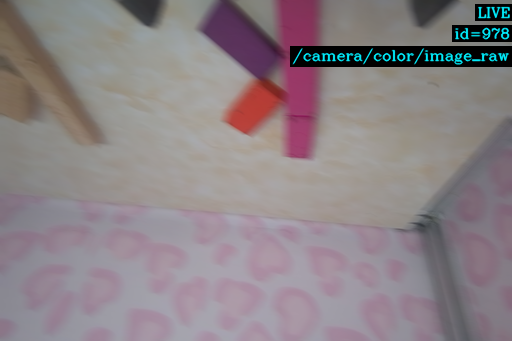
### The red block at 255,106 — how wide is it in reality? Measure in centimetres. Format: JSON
{"result_cm": 3.1}

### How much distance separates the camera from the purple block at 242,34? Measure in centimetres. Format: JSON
{"result_cm": 19.2}

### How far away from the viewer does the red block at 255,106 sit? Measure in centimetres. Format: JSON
{"result_cm": 24.1}

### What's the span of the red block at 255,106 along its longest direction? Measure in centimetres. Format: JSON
{"result_cm": 6.0}

